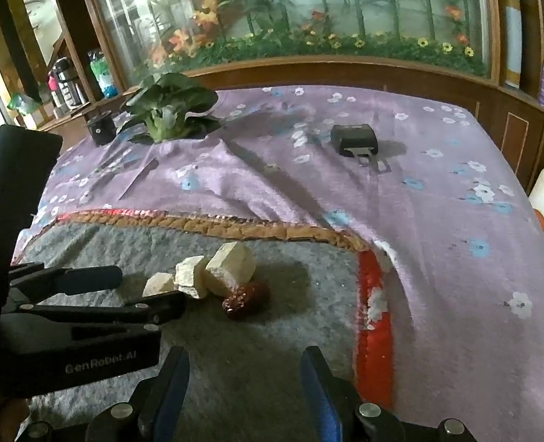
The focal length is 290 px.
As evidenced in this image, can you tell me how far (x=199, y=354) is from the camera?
0.518 feet

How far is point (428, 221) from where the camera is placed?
231mm

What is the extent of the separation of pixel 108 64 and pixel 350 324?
170.6cm

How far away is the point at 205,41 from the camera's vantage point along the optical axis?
119.3cm

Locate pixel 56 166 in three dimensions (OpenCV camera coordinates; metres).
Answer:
(-0.466, -0.149, 0.519)

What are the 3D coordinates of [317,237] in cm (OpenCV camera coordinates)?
(3.2, 1.1, 20.6)

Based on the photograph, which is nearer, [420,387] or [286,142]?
[420,387]

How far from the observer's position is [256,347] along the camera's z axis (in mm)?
157

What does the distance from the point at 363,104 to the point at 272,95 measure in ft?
0.625

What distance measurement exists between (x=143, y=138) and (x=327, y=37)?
99.6 centimetres

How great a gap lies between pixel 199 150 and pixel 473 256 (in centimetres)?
34.1

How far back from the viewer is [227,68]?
119.8cm

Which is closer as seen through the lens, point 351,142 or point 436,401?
point 436,401

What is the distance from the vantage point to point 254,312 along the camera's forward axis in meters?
0.176

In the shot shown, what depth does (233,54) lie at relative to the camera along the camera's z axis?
3.981ft

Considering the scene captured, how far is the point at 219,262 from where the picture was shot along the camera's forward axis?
0.585ft

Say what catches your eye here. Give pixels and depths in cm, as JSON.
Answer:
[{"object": "chunks", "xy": [209, 275], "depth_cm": 17.9}, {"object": "date", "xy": [245, 299], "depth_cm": 16.9}]

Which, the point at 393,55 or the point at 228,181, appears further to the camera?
the point at 393,55
